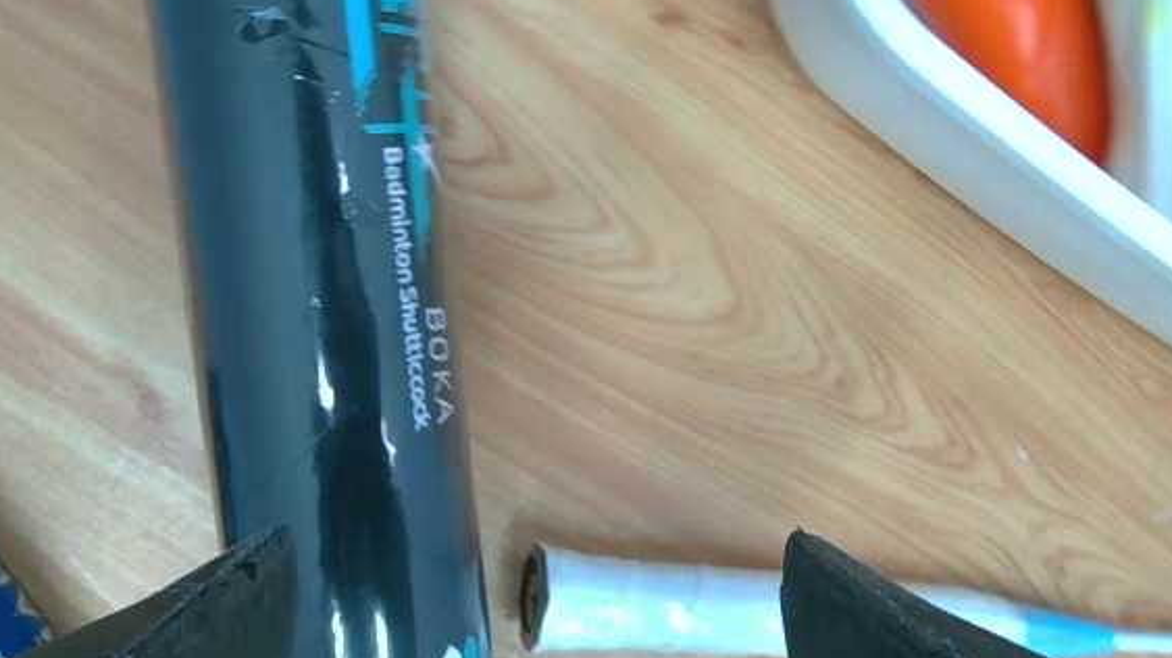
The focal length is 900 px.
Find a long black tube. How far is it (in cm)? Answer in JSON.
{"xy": [282, 7], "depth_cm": 19.2}
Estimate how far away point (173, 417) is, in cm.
25.5
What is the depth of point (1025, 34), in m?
0.25
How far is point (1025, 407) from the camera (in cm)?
30.9
